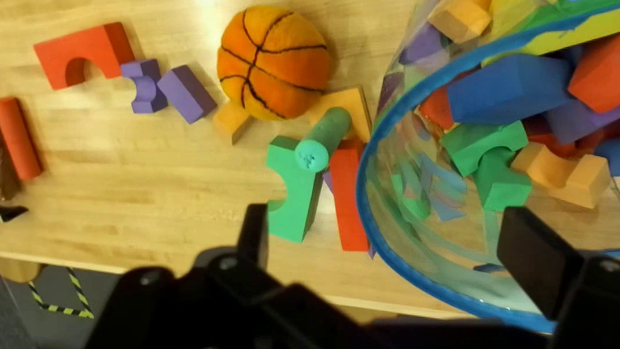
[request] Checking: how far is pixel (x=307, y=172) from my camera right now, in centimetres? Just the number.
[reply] 58.4
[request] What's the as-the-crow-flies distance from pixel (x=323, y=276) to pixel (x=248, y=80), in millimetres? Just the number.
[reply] 377
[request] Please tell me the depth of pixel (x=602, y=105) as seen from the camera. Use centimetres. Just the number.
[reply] 34.8
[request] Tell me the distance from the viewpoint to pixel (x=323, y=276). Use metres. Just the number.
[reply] 0.716
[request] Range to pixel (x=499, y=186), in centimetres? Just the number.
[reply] 42.2
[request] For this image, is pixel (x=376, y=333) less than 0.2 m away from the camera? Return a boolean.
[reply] true
